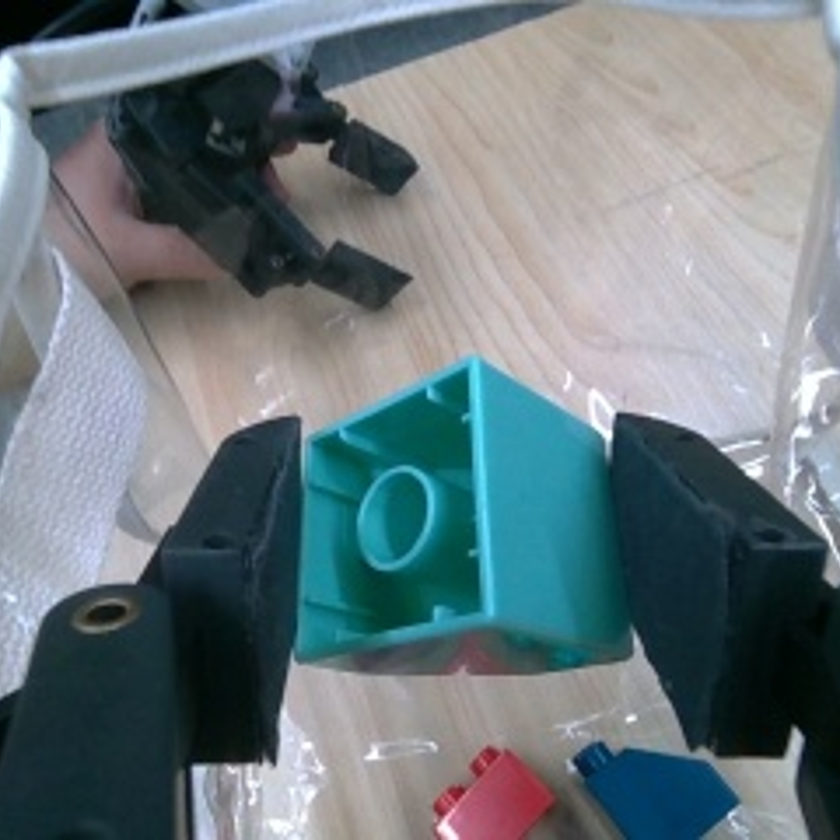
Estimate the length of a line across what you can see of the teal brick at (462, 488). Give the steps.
Real size ≈ 3.8 cm
Edge pixels: (462, 362), (462, 659)
Size in the image = 659 − 362 = 297 px
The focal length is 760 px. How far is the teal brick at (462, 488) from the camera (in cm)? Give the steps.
Depth = focal length × real size / size in the image = 760 × 3.8 / 297 = 9.7 cm
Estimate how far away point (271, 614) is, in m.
0.079
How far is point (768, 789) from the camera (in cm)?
23.5
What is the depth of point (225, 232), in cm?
29.7
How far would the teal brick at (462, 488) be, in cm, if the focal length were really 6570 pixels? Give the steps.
Depth = focal length × real size / size in the image = 6570 × 3.8 / 297 = 84.1 cm
